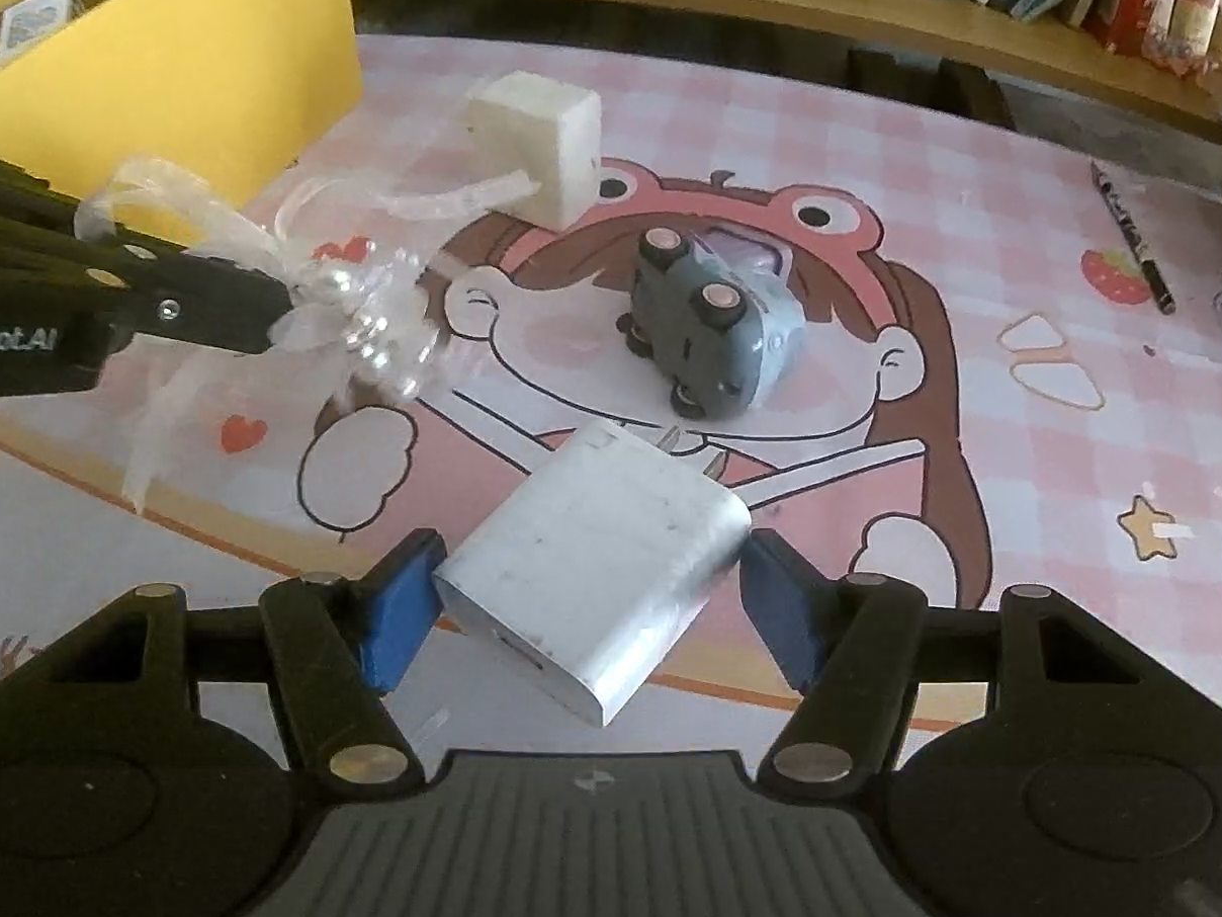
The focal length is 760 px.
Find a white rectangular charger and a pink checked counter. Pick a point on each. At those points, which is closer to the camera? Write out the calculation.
White rectangular charger: at (603, 571), depth ≈ 12.7 cm
Pink checked counter: at (968, 218), depth ≈ 30.8 cm
Compare the depths: 12.7 < 30.8
Closer: white rectangular charger
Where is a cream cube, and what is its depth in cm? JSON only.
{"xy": [535, 144], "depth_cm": 27.1}
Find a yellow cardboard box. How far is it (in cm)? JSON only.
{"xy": [209, 64], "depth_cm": 26.6}
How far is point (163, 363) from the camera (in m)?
0.247
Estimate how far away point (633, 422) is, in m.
0.230
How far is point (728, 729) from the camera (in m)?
0.164
